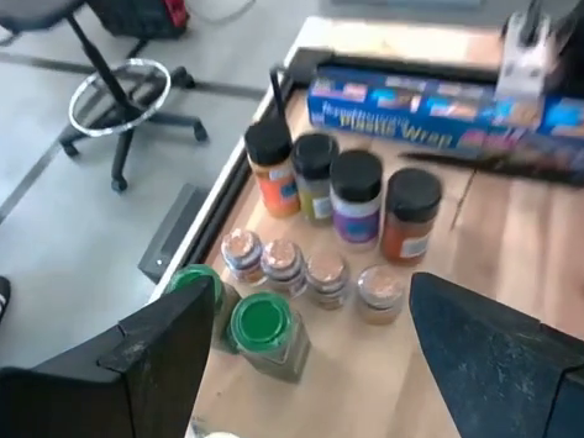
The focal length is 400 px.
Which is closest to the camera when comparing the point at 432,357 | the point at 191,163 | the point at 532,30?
the point at 432,357

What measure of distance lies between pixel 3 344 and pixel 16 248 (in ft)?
1.32

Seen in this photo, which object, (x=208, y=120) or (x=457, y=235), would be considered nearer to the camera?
(x=457, y=235)

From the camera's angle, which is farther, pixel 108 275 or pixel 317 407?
pixel 108 275

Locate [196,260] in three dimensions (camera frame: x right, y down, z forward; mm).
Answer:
(-114, 50, 473)

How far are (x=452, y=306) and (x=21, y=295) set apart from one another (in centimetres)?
171.7

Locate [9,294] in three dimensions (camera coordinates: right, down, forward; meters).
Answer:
(-1.055, 0.281, 1.424)

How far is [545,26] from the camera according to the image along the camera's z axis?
55.8 cm

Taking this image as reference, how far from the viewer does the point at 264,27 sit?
207.8 centimetres

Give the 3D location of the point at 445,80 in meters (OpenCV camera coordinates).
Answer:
(0.218, -0.198, 0.584)

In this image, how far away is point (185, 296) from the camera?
0.286 feet

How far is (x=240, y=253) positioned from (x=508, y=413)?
310mm

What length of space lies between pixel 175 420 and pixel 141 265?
826 millimetres

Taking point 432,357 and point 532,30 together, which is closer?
point 432,357

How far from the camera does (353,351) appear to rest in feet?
1.19

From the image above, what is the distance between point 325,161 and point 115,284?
4.156 feet

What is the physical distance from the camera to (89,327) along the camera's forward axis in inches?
51.83

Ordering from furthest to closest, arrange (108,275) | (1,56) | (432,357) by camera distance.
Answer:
1. (1,56)
2. (108,275)
3. (432,357)

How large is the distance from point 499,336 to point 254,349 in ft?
0.72

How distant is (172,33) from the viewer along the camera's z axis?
210.9 cm

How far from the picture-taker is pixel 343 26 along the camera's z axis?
689 millimetres

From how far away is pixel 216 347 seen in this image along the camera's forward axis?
353 mm

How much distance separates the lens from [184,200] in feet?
2.98
